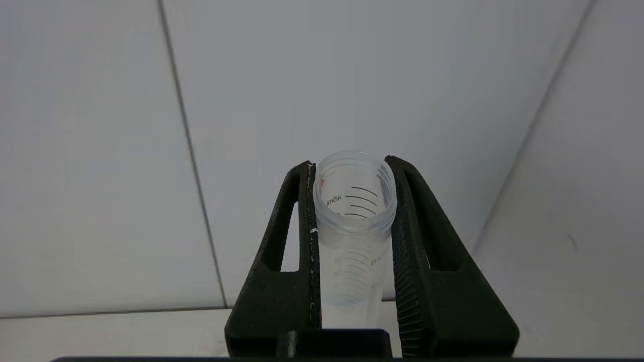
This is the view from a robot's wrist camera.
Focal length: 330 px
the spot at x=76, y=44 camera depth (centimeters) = 29
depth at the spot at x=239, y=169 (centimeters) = 38
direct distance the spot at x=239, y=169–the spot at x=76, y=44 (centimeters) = 19
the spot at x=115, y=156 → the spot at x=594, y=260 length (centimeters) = 51
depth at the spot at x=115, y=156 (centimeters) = 36
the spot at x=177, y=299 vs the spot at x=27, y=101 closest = spot at x=27, y=101
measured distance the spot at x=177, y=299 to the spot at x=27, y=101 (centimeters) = 33
